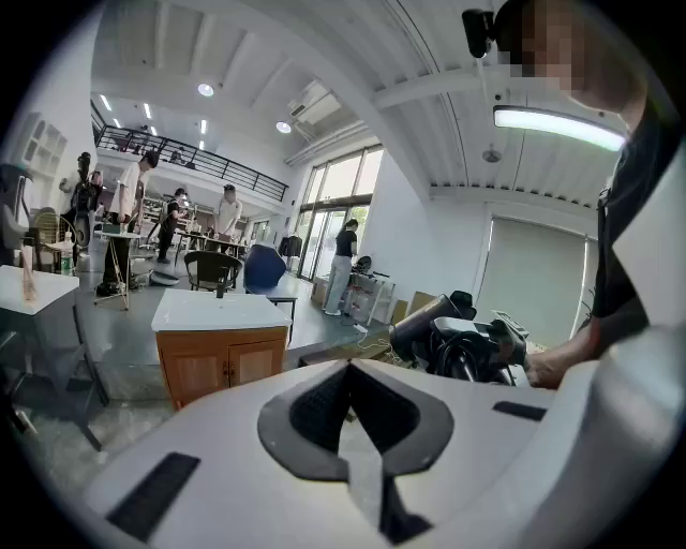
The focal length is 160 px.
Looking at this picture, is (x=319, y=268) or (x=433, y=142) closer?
(x=433, y=142)

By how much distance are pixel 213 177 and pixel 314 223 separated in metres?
4.080

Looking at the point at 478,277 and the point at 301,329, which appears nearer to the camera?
the point at 301,329

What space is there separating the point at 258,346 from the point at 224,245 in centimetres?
237.0

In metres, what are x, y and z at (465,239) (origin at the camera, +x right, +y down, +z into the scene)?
(1.901, -0.561, 2.179)

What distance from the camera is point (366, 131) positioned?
11.957ft

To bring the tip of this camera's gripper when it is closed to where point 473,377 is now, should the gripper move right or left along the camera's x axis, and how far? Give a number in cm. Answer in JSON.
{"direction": "right", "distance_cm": 15.1}

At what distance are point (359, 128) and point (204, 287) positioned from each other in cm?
512.3

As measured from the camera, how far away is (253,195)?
17.816ft

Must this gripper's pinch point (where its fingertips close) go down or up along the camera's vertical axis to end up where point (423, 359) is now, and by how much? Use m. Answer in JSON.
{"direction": "down", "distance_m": 0.074}

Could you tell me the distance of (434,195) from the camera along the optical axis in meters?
2.481

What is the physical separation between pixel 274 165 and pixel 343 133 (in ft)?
10.811

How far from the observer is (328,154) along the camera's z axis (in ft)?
16.252

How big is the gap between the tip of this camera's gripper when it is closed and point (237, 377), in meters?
0.827

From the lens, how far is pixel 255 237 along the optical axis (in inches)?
252.79

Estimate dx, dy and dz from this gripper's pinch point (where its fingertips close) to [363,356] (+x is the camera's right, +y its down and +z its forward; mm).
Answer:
(199, 843, 1553)

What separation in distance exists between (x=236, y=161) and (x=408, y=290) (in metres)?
7.137

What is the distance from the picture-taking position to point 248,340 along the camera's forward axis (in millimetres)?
632

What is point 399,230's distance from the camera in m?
2.951

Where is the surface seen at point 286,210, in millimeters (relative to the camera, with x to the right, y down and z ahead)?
(-2323, -2573, 5991)

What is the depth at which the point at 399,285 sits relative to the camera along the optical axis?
9.308 ft

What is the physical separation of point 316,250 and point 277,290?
351.8 centimetres

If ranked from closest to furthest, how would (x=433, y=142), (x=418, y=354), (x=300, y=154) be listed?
(x=418, y=354) < (x=433, y=142) < (x=300, y=154)

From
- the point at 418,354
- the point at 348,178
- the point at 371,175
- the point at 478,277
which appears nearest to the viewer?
the point at 418,354

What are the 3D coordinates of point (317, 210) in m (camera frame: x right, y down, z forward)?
(-0.912, -2.161, 5.158)

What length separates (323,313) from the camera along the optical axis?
2525 millimetres

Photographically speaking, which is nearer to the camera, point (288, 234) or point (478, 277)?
point (478, 277)
